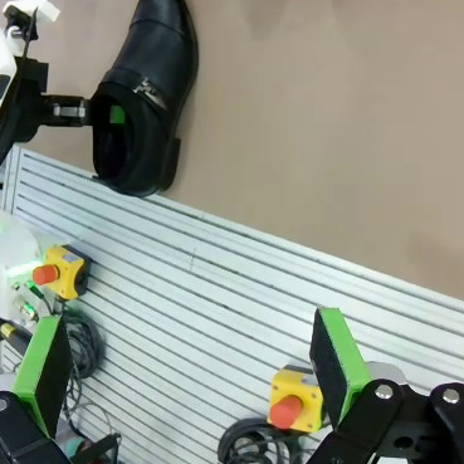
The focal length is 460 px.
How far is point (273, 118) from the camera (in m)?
0.495
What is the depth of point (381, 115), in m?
0.429
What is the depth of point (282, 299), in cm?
64.5
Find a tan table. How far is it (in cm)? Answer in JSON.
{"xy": [397, 122], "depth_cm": 42.0}
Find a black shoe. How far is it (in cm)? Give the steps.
Pixel: (156, 52)
Edges: (104, 77), (188, 95)
Size in the image = √((188 - 104)² + (95 - 77)²) = 86 px
Real size ≈ 10.3 cm
Distance = focal length × real size / size in the image = 460 × 10.3 / 86 = 55.1 cm
